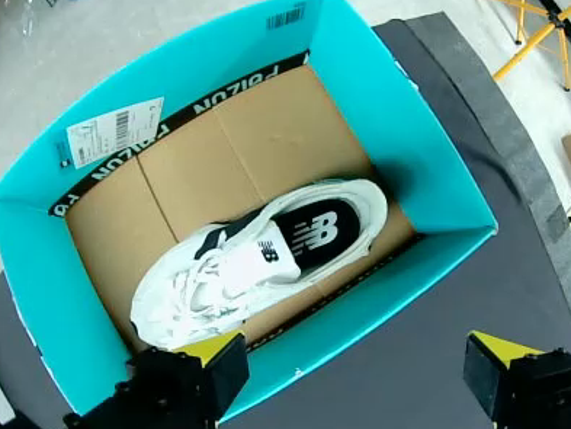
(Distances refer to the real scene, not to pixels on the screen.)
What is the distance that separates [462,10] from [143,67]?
1.913 meters

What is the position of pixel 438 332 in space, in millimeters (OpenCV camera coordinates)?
(197, 159, 348)

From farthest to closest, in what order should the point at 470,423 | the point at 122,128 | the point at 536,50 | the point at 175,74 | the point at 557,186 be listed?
1. the point at 536,50
2. the point at 557,186
3. the point at 470,423
4. the point at 122,128
5. the point at 175,74

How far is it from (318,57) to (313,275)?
0.257 m

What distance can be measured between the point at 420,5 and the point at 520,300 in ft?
5.437

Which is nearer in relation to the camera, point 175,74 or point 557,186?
point 175,74

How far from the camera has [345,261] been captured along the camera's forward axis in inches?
10.53

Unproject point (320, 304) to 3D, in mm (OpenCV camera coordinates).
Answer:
(38, 103, 339)

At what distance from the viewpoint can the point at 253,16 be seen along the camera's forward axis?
0.784ft

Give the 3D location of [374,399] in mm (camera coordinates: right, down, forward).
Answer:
(104, 243, 335)

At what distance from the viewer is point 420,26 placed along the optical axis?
0.407m

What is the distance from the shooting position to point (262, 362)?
26.0cm

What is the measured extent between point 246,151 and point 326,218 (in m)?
0.133

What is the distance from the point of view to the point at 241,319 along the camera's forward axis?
0.270 meters

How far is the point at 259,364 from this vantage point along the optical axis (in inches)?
10.19

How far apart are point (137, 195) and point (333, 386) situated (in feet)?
1.111

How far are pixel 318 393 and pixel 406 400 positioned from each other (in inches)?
4.85

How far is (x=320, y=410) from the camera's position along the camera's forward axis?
13.07 inches

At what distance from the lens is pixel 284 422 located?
0.329 meters

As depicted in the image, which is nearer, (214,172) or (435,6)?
(214,172)

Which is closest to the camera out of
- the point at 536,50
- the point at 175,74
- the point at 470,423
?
the point at 175,74

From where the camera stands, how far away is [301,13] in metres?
0.262

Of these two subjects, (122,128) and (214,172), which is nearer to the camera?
(122,128)
